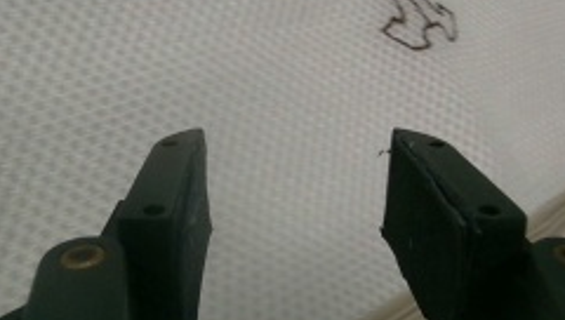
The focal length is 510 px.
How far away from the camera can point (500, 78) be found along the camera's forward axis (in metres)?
0.247

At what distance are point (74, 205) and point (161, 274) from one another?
79 millimetres

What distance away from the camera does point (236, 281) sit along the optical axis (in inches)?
6.37

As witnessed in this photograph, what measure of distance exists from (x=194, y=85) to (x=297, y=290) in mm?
77

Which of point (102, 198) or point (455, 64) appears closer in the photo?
point (102, 198)

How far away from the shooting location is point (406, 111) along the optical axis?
215 millimetres

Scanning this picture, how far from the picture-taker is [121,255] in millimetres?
68

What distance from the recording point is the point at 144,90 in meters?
0.165

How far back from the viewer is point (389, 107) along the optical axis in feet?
0.693

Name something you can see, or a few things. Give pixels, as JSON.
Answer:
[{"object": "mesh", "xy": [41, 34]}]

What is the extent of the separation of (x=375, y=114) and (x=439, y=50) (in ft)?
0.173

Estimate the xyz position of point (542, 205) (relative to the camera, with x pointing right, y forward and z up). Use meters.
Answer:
(0.115, 0.236, -0.020)

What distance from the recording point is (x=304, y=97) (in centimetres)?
19.3

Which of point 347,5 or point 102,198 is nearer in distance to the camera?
point 102,198

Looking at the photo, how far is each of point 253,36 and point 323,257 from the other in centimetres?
8.5

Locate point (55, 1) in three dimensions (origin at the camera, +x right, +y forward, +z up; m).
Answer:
(-0.074, 0.159, 0.052)

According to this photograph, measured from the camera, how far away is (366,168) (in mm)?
197

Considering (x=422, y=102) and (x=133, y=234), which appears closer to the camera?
(x=133, y=234)
